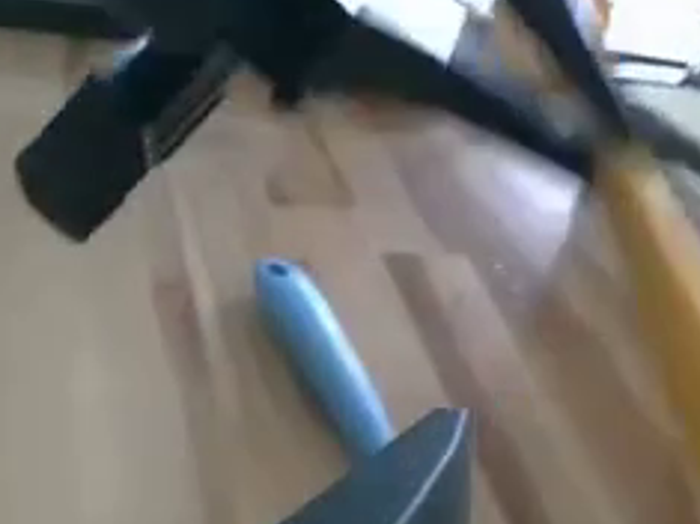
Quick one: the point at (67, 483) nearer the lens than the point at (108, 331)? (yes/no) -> yes
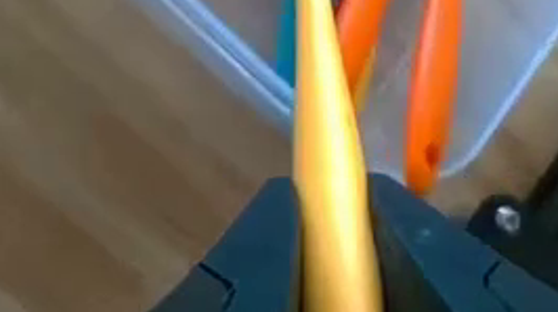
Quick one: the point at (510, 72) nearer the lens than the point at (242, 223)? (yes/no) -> no
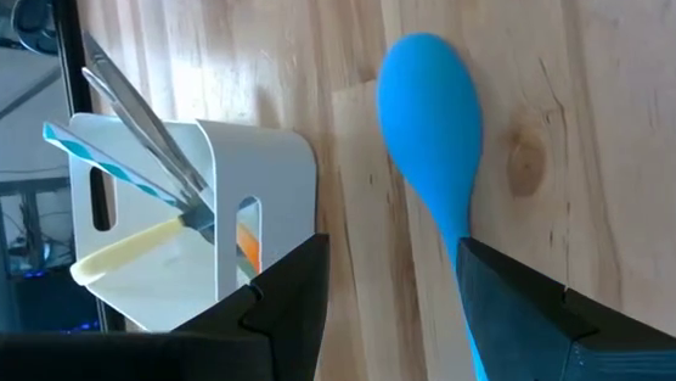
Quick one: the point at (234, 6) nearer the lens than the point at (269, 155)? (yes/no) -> no
